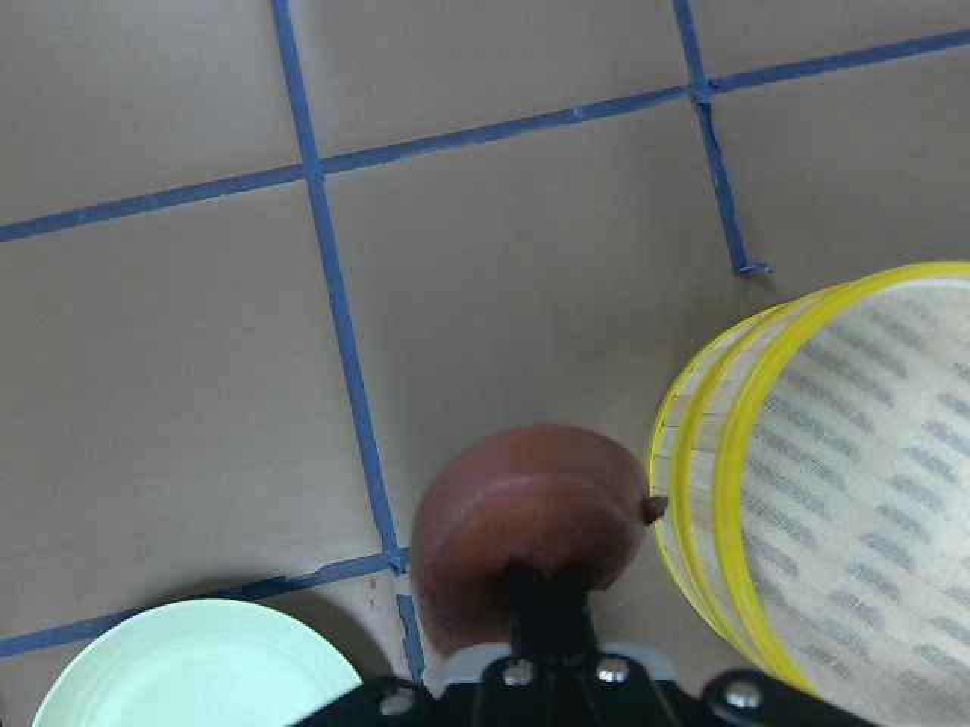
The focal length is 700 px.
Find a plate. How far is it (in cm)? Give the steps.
Location: (190, 662)
Edge pixels: (70, 663), (349, 663)
Span in pixels = 349 - 70 = 279 px
Real span ≈ 15.3 cm
Distance from the camera = focal length · real span / span in pixels = 700 · 15.3 / 279 = 38.4 cm
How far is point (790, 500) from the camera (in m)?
0.343
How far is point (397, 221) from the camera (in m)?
0.437
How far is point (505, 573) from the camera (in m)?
0.160
